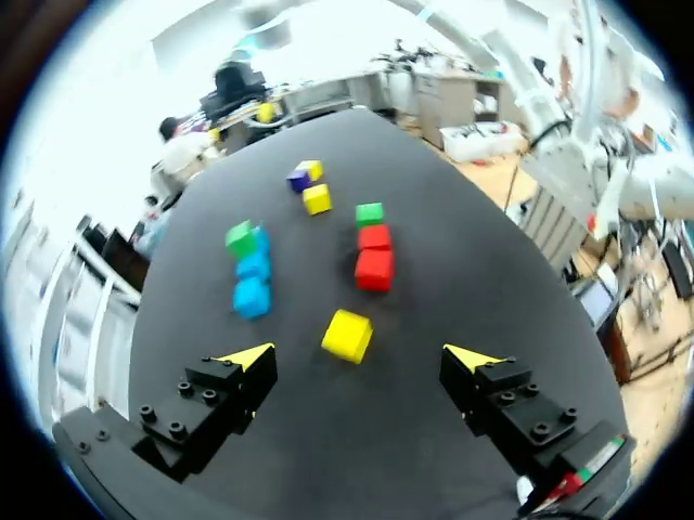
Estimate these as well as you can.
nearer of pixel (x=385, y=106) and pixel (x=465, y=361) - pixel (x=465, y=361)
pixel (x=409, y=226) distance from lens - 28.8 centimetres
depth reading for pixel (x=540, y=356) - 15.6 centimetres
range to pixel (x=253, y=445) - 15.6 centimetres
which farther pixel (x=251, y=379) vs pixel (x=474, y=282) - pixel (x=474, y=282)
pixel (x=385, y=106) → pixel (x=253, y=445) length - 306.4 centimetres
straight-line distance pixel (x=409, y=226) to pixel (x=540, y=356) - 22.2 centimetres
